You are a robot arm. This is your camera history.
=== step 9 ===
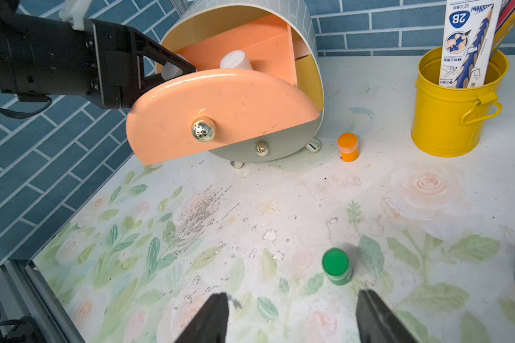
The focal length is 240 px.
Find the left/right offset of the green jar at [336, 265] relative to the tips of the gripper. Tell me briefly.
0.059 m to the right or so.
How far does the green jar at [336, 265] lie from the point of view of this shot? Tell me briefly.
Estimated at 0.287 m.
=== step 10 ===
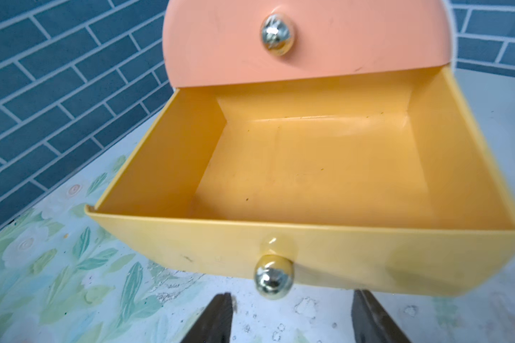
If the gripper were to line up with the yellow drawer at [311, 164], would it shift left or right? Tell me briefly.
I'm going with right.
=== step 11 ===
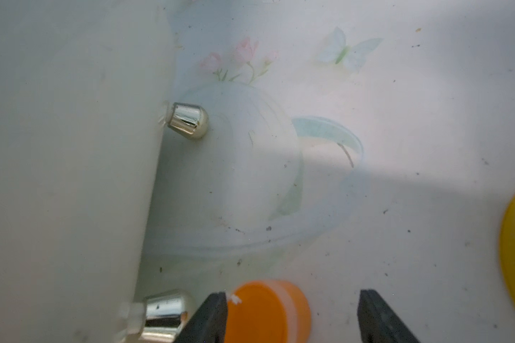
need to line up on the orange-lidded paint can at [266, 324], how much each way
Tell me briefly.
0.008 m to the left and 0.009 m down.
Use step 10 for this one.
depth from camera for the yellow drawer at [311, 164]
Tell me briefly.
It's roughly 0.223 m from the lens.
